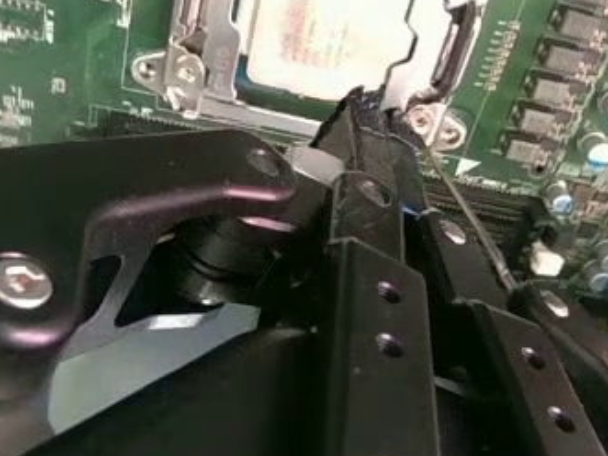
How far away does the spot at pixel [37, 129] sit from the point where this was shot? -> 22.5 cm
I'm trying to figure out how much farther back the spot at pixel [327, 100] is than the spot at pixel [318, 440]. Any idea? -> 14.2 cm
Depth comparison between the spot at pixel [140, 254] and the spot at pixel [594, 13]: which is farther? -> the spot at pixel [594, 13]
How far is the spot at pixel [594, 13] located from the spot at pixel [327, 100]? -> 7.8 cm
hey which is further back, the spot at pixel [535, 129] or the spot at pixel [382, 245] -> the spot at pixel [535, 129]
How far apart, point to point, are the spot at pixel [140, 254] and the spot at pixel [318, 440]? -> 3.8 cm
